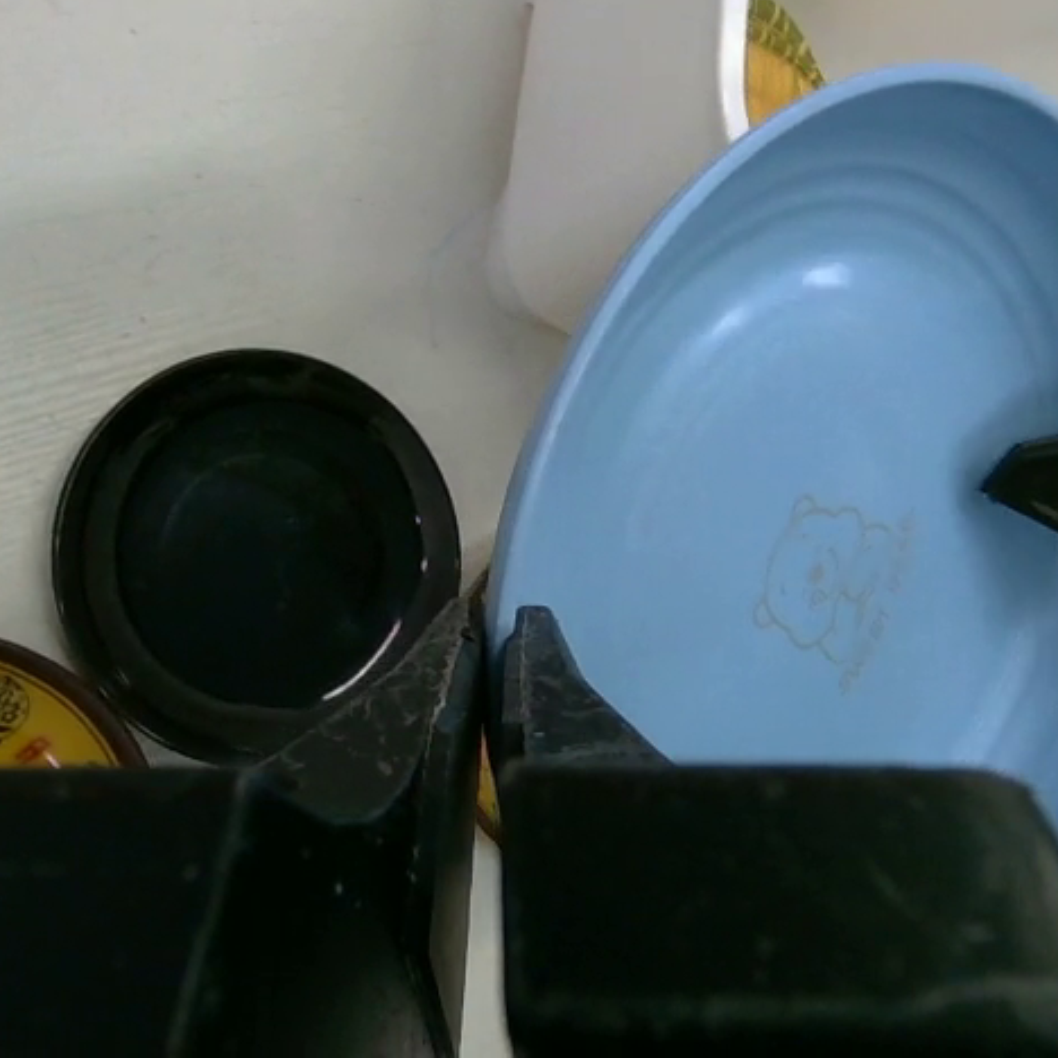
Q: Depth estimate for the black plate at pixel (256, 539), please.
1: 13 inches 2: 21 inches 3: 34 inches 4: 54 inches
A: 1
Q: I need the width of the black plate at pixel (256, 539).
1: 2 inches 2: 3 inches 3: 6 inches
A: 3
